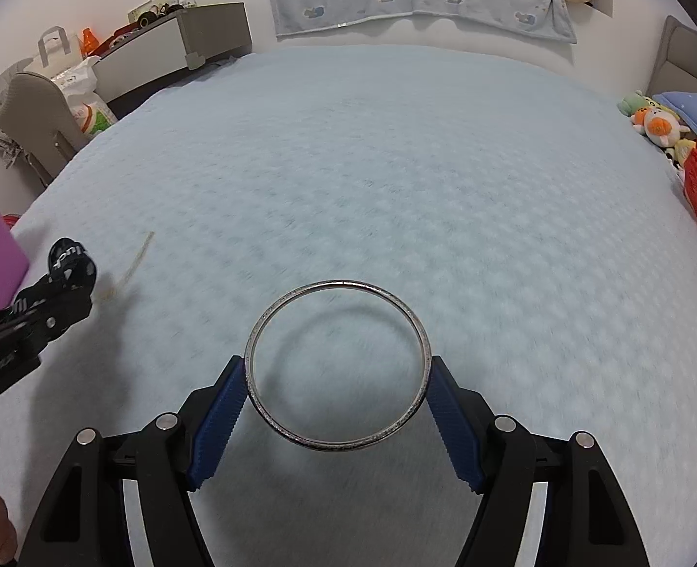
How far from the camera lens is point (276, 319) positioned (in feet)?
0.528

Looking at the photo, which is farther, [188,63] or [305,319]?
[188,63]

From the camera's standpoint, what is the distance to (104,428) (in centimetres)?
11.8

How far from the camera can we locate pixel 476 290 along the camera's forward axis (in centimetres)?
16.6

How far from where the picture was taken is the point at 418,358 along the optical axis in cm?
14.3

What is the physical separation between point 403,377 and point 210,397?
90mm

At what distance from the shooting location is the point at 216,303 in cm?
17.1

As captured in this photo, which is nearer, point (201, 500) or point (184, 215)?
point (201, 500)

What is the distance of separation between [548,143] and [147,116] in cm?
78.7

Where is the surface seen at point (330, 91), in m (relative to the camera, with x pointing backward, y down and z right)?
(-0.406, -0.306, -0.025)

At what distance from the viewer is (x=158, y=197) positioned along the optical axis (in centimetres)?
25.8

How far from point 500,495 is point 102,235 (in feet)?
1.185

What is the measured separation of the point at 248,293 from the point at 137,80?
3.398 ft

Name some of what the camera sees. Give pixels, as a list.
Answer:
- silver bangle [337, 367]

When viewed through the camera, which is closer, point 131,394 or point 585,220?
point 131,394

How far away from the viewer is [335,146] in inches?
10.97

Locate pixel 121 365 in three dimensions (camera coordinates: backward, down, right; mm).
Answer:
(-145, 51, -144)

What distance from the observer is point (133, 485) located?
100 mm
